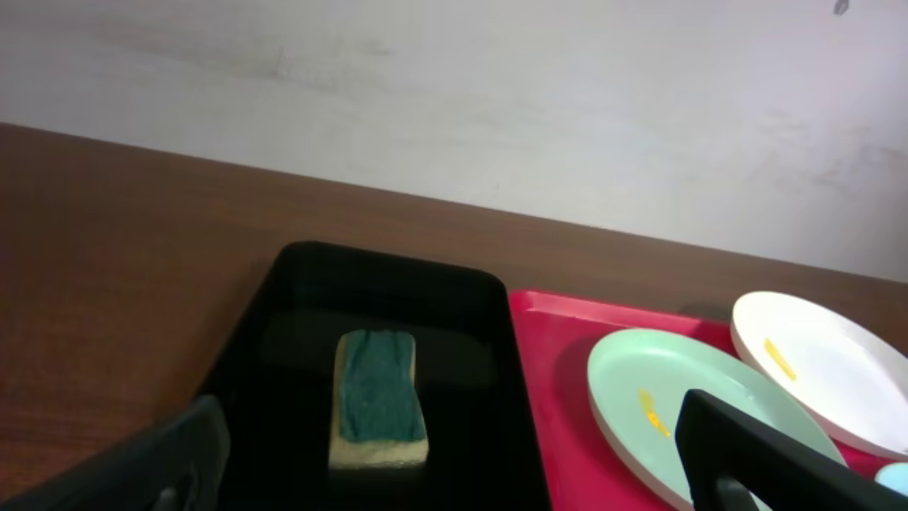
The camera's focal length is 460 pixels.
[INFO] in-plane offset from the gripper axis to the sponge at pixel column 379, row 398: left by 4.5cm, then down by 12.5cm
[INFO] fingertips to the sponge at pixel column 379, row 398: 19.2cm
